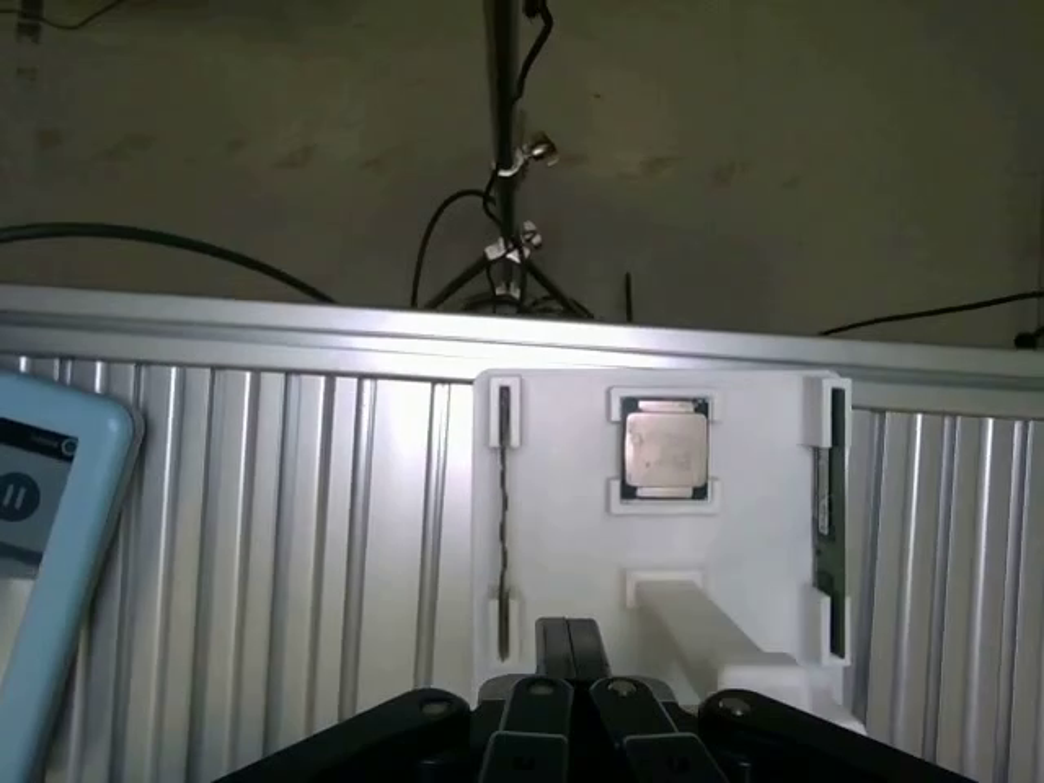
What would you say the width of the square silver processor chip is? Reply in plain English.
About 4.2 cm, judging by the image.
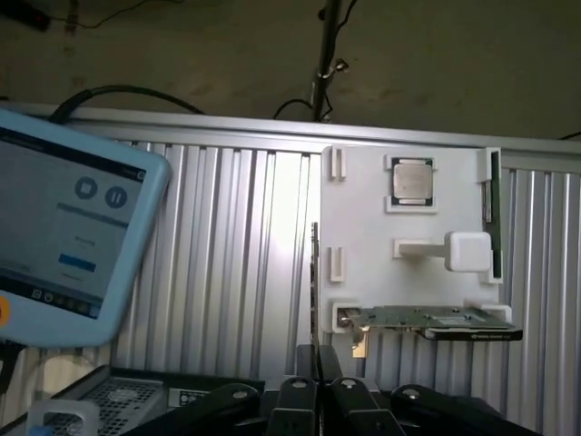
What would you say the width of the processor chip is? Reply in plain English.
About 4.3 cm, judging by the image.
